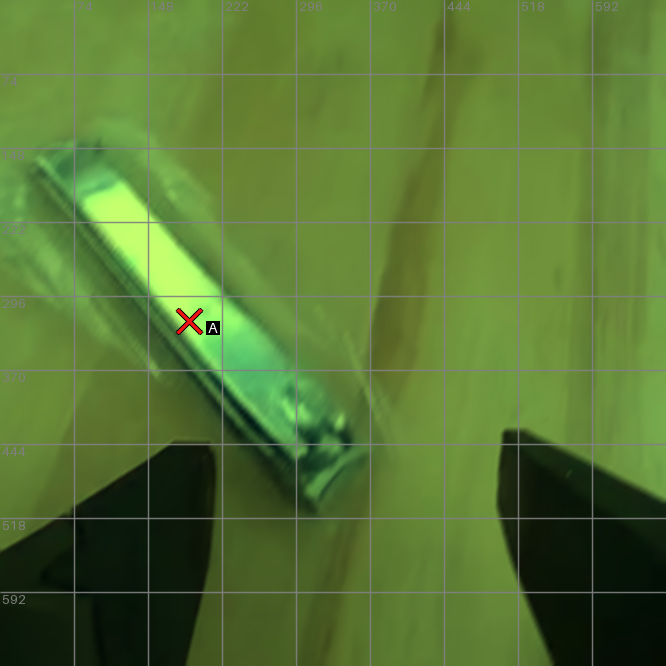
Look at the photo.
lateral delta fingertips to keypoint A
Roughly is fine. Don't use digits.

one inch to the left

